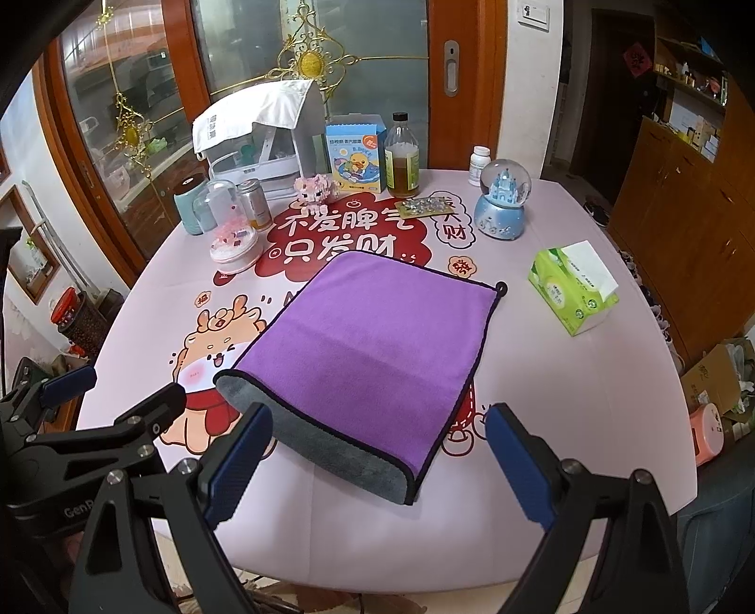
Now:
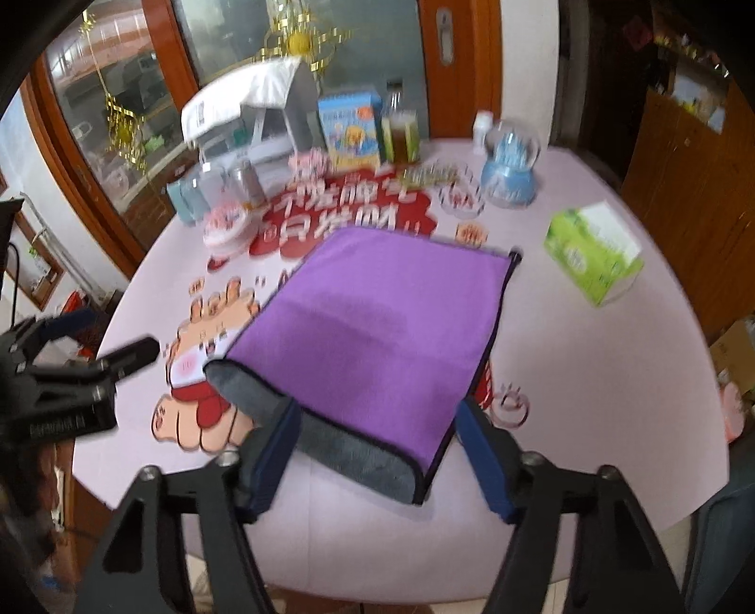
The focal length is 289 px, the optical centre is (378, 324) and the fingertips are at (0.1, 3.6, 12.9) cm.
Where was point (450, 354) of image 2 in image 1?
[438, 375]
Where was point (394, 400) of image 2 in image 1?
[388, 414]
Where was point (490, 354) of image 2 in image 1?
[473, 377]
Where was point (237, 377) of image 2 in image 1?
[246, 388]
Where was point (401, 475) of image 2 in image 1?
[394, 479]
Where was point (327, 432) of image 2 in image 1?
[329, 440]
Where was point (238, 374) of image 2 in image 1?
[247, 385]
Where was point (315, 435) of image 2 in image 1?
[318, 443]
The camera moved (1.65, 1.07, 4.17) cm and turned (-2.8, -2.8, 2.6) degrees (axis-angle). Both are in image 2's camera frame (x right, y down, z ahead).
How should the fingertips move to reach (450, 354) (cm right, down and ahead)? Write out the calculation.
Same point in image 1: (438, 375)
Lens distortion: small
With the camera's turn undone = (438, 375) rotated by (2.8, 2.8, -2.6) degrees = (454, 358)
Shift in x = 454 - 450 = 4 px, too small to triangulate
Depth ≈ 30.9 cm
Right of the camera = (x - centre x) × depth / focal length = (450 - 378) × 30.9 / 289 = 7.7 cm
Down from the camera = (y - centre y) × depth / focal length = (354 - 324) × 30.9 / 289 = 3.2 cm
From the fingertips = (right, down, depth) - fingertips = (7.7, 3.2, 30.9) - (0.1, 3.6, 12.9) = (7.6, -0.4, 18.0) cm
Between the fingers? no
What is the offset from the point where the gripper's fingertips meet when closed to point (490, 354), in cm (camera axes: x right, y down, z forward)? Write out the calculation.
Same point in image 1: (473, 377)
Lens distortion: small
With the camera's turn undone = (473, 377) rotated by (2.8, 2.8, -2.6) degrees = (490, 359)
Shift in y = 359 - 354 = 5 px, too small to triangulate
Depth ≈ 30.5 cm
Right of the camera ≈ 12.4 cm
Down from the camera ≈ 3.4 cm
From the fingertips = (right, down, depth) - fingertips = (12.4, 3.4, 30.5) - (0.1, 3.6, 12.9) = (12.3, -0.2, 17.6) cm
Between the fingers? no
